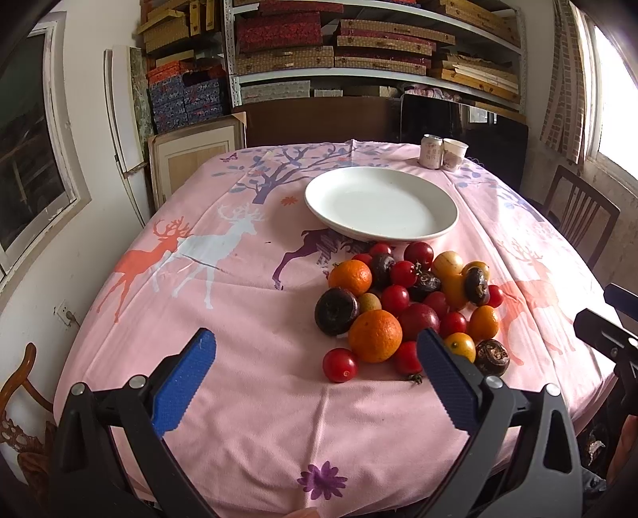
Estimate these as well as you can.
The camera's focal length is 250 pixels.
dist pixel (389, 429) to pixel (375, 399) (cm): 3
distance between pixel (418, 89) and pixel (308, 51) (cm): 68
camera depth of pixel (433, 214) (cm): 38
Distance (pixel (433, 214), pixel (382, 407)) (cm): 33
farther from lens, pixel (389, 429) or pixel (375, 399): pixel (375, 399)
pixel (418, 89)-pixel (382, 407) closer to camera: pixel (382, 407)
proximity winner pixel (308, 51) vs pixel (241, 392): pixel (241, 392)
